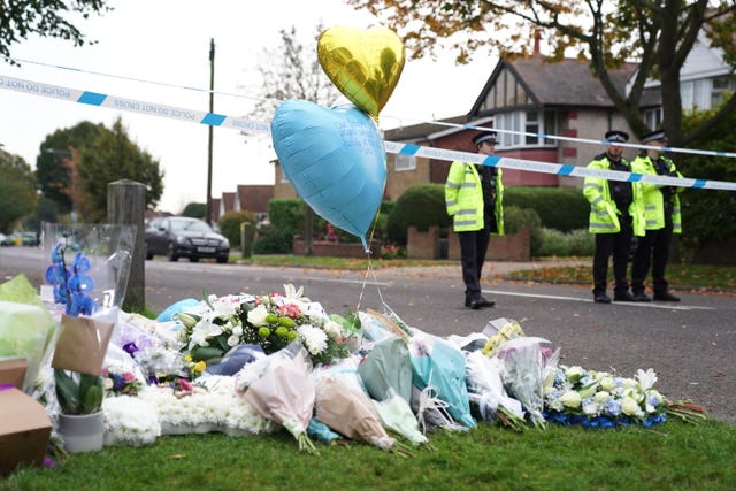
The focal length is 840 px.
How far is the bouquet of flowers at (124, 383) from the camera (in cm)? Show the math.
Edge pixels: (104, 380), (141, 385)
Physical size ≈ 18.2 cm
Apparent size = √((141 - 104)² + (385 - 380)²) = 37 px
Depth = focal length × physical size / apparent size = 840 × 18.2 / 37 = 413.2 cm
